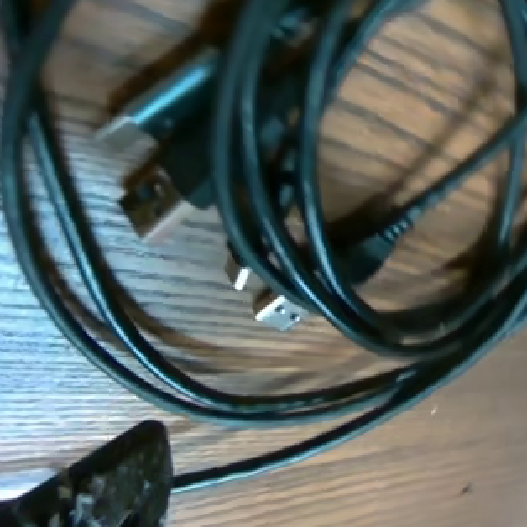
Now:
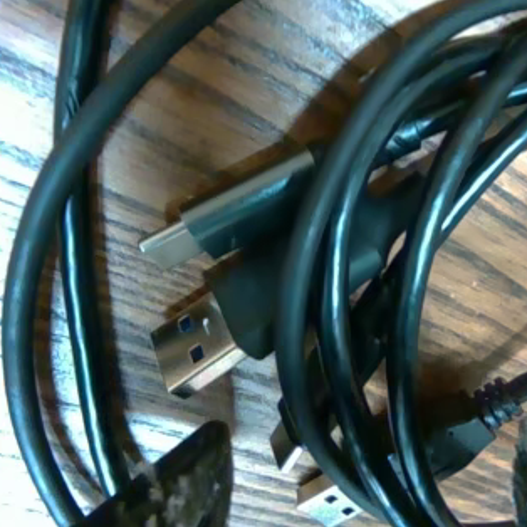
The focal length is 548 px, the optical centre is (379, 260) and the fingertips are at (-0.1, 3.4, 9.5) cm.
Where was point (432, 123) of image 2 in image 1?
[307, 10]
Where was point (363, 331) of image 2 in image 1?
[278, 183]
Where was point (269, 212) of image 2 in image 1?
[192, 98]
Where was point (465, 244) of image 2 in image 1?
[354, 102]
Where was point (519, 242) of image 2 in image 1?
[397, 95]
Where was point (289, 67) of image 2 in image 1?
out of view
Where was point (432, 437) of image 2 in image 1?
[347, 252]
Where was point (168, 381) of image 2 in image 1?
[140, 237]
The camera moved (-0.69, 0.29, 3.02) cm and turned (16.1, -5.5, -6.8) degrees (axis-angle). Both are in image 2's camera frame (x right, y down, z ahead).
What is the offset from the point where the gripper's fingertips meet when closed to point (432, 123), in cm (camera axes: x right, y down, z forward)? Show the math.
Match in image 1: (307, 10)
Lens distortion: small
Corrected for the turn = (307, 10) rotated by (-16.1, 5.5, 6.8) degrees = (383, 176)
Disparity in y = 176 - 123 = 53 px
Pixels from centre = 176 - 260 = -84 px
Depth = (focal length * move down - pixels from centre * move ahead) / disparity = (548 * 0.29 - (-84) * 3.02) / 53 = (158.92 - (-253.68)) / 53 = 412.6 / 53 = 7.8 cm
Right of the camera = (x - centre x) * depth / focal length = (432 - 379) * 7.8 / 548 = 0.8 cm
Down from the camera = (y - centre y) * depth / focal length = (123 - 260) * 7.8 / 548 = -1.9 cm
Offset = (right, down, depth) - fingertips = (0.8, -1.9, 7.8) - (-0.1, 3.4, 9.5) = (0.9, -5.3, -1.7) cm
Between the fingers? no
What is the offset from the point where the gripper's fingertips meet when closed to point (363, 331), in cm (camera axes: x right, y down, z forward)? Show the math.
Match in image 1: (278, 183)
Lens distortion: small
Corrected for the turn = (278, 183) rotated by (-16.1, 5.5, 6.8) degrees = (333, 330)
Disparity in x = 333 - 363 = -30 px
Pixels from centre = 333 - 379 = -46 px
Depth = (focal length * move right - pixels from centre * move ahead) / disparity = (548 * (-0.69) - (-46) * 3.02) / (-30) = (-378.12 - (-138.92)) / (-30) = -239.2 / (-30) = 8.0 cm
Right of the camera = (x - centre x) * depth / focal length = (363 - 379) * 8.0 / 548 = -0.2 cm
Down from the camera = (y - centre y) * depth / focal length = (331 - 260) * 8.0 / 548 = 1.0 cm
Offset = (right, down, depth) - fingertips = (-0.2, 1.0, 8.0) - (-0.1, 3.4, 9.5) = (-0.1, -2.4, -1.5) cm
Between the fingers? no
